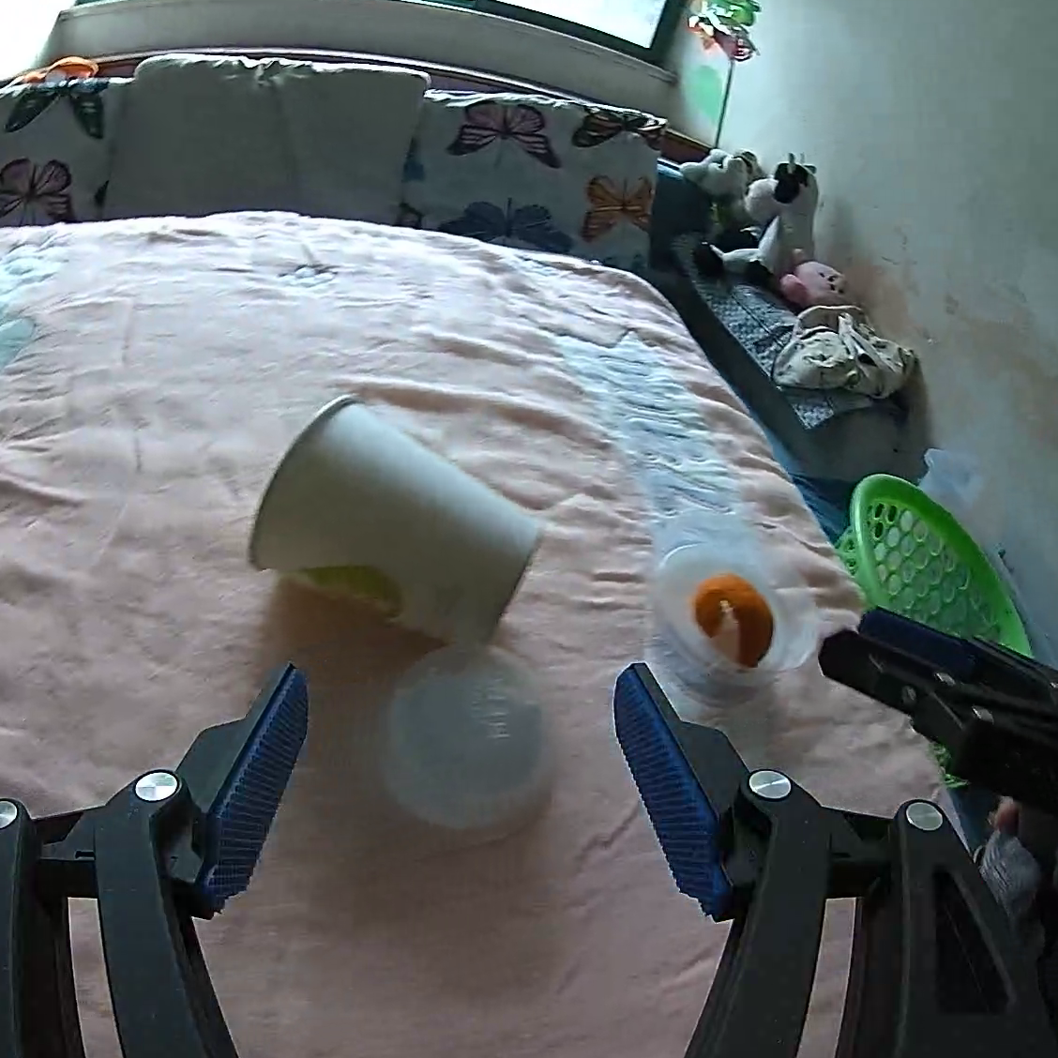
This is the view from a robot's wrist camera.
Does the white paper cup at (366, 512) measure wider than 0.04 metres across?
Yes
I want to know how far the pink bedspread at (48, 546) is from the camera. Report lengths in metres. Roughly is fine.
0.20
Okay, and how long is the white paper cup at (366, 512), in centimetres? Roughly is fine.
8
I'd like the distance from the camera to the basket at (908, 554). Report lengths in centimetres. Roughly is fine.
41
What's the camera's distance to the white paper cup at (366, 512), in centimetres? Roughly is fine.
18
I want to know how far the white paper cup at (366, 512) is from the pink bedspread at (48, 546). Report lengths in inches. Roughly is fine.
6
